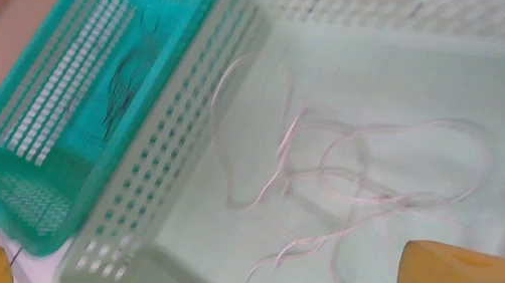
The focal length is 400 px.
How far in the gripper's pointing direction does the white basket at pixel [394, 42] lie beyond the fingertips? 26.3 centimeters.
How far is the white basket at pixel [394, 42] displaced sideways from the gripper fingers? 16.7 centimeters right.
